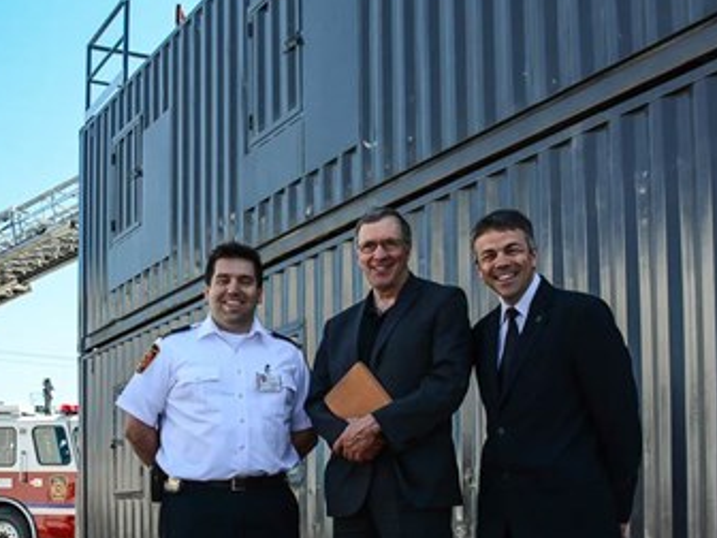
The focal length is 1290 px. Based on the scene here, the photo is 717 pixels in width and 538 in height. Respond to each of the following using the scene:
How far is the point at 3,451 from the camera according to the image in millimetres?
15939

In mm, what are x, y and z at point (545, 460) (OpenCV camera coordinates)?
(475, 487, 3292)

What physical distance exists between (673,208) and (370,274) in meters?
1.68

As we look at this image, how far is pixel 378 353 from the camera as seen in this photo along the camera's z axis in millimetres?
3569

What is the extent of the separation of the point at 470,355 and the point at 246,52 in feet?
18.5

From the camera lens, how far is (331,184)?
24.4ft

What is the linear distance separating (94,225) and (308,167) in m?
5.18

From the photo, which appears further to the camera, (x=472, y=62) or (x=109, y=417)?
(x=109, y=417)

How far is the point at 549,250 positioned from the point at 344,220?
1.97 m

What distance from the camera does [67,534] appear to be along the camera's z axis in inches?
604

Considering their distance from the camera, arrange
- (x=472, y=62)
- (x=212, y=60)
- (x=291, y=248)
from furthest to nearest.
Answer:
(x=212, y=60) > (x=291, y=248) > (x=472, y=62)

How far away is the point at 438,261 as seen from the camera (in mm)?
6301

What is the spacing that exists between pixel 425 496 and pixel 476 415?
2535 millimetres

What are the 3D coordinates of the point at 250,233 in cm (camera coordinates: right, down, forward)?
(-72, -23, 855)

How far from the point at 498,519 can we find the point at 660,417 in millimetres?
1625

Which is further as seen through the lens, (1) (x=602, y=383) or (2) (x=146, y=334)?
(2) (x=146, y=334)

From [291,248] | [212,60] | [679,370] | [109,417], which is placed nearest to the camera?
[679,370]

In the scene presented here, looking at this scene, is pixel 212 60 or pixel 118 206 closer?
pixel 212 60

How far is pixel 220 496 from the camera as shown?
3.63 m

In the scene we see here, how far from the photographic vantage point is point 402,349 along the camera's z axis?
3.52 metres

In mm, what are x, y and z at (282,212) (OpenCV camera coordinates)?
(-475, -354, 8045)

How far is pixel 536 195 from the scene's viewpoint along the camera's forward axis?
5580 millimetres

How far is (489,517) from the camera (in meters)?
3.38
